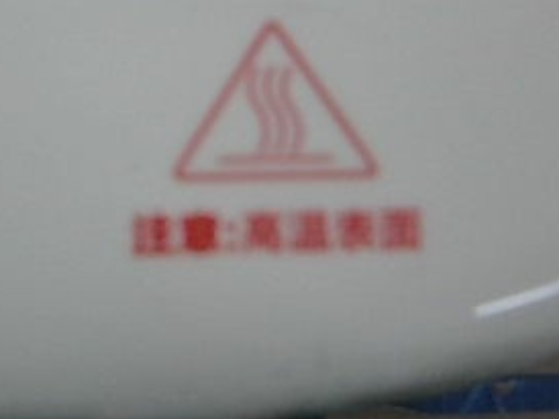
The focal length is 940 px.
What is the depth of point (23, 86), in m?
0.08
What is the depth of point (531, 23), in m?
0.08
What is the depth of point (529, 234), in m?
0.08
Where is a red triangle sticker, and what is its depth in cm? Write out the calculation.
Position in the image: (276, 127)
Edges: (276, 23), (276, 180)
Apparent size = 180 - 23 = 157 px
Physical size ≈ 1.4 cm
Depth = focal length × physical size / apparent size = 940 × 1.4 / 157 = 8.4 cm
